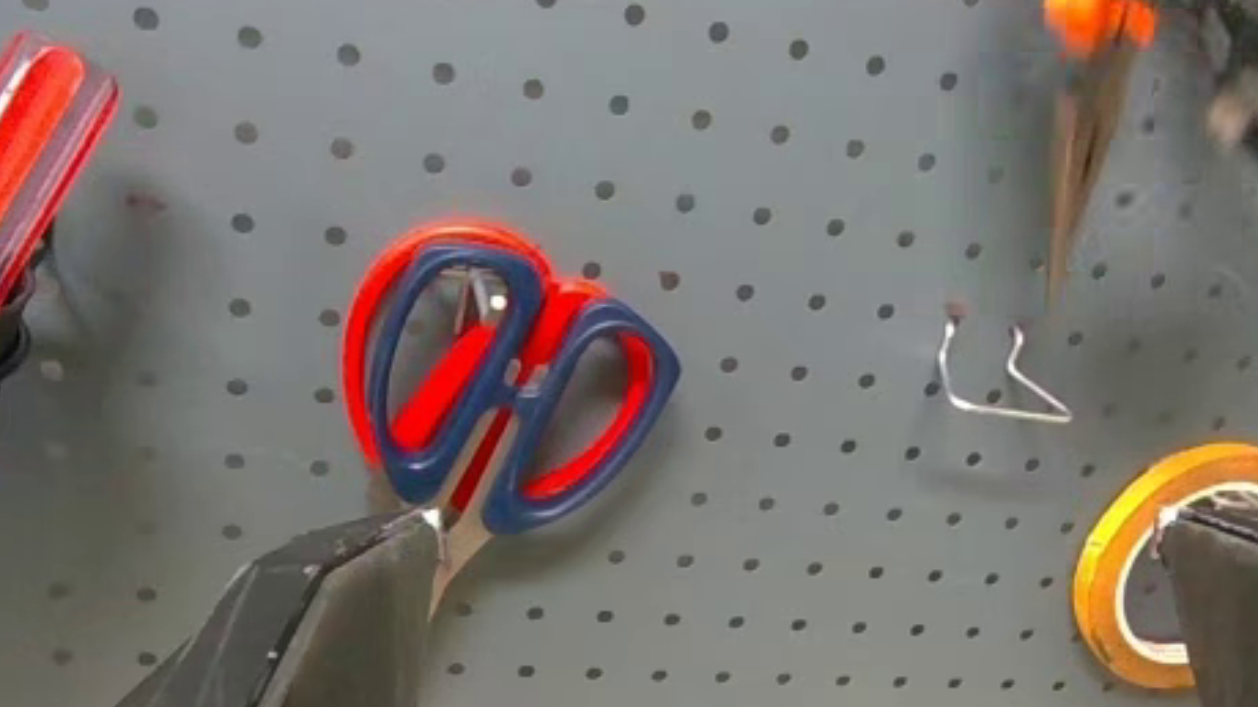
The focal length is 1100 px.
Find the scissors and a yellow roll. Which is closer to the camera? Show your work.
Scissors: at (456, 448), depth: about 31.6 cm
Yellow roll: at (1223, 467), depth: about 40.6 cm
Compare the depths: 31.6 < 40.6
Answer: scissors
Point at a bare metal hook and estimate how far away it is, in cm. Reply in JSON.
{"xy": [1059, 412], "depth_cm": 39.0}
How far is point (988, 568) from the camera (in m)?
0.415
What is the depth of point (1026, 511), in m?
0.406
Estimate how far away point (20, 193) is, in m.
0.231
